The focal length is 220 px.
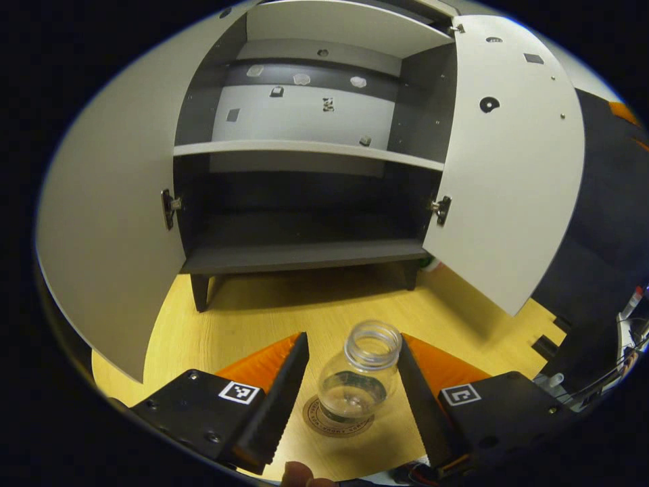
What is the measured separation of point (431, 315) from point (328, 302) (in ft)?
0.674

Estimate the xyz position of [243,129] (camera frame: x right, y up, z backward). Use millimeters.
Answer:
(-207, 309, -429)

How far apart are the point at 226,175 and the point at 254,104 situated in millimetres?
214

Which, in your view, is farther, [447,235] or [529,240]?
[447,235]

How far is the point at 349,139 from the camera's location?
0.495 meters

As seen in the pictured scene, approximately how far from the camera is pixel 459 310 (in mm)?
369

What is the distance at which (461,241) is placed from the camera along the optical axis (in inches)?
11.29

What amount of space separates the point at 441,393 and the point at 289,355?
8.6 cm

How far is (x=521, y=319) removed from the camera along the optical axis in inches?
12.40

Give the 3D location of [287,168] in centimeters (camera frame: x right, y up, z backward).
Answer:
(-9.5, 20.8, -50.1)

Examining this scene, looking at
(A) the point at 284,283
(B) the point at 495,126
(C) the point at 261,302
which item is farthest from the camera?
(A) the point at 284,283

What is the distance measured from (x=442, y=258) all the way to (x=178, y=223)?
0.425 meters

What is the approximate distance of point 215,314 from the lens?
1.127 feet

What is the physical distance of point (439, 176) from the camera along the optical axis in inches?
12.86

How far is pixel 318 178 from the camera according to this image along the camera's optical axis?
1.731ft

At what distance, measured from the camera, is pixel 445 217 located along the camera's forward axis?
31.3 cm

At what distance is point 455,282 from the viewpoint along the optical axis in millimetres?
461

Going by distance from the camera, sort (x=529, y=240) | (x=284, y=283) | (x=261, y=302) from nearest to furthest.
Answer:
(x=529, y=240) → (x=261, y=302) → (x=284, y=283)

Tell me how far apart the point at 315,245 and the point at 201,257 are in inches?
7.64

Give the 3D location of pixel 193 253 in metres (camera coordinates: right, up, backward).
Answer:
(-0.221, -0.017, -0.314)

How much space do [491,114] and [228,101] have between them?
1.826ft

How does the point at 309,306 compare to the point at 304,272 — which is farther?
the point at 304,272

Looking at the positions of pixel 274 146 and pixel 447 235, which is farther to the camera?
pixel 447 235
